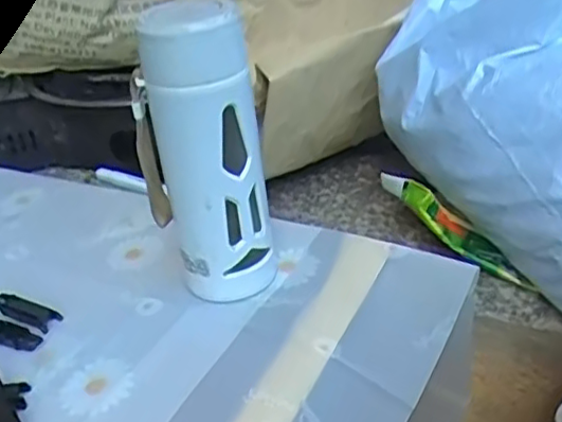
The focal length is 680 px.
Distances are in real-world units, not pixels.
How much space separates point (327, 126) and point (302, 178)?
10.6cm

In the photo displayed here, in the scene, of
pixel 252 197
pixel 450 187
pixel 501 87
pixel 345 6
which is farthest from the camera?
pixel 345 6

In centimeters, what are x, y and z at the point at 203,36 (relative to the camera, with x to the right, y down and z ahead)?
(-4.6, -10.3, 40.3)

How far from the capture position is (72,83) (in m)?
0.895

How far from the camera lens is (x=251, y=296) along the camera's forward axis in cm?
50.4

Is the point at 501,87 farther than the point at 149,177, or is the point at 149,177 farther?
the point at 501,87

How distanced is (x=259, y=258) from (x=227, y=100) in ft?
0.423

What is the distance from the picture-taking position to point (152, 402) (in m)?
0.434

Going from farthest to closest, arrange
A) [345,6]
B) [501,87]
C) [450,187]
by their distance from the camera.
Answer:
1. [345,6]
2. [450,187]
3. [501,87]

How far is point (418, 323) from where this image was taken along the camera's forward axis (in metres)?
0.487

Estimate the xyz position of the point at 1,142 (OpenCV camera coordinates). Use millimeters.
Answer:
(-376, -92, 915)

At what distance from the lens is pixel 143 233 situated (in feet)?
1.966

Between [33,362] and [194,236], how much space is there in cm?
14.2

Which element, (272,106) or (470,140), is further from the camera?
(272,106)

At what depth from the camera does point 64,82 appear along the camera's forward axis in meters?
0.892

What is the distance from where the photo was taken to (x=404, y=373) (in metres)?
0.448

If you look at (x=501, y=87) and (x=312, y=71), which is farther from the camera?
(x=312, y=71)

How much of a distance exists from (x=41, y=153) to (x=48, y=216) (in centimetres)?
32.0

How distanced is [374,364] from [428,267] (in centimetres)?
10.7

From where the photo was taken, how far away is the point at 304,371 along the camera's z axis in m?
0.435

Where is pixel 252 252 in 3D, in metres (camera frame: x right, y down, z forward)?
(-0.021, 0.031, 0.497)

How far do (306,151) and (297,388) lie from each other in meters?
0.389

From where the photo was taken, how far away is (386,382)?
1.445 ft
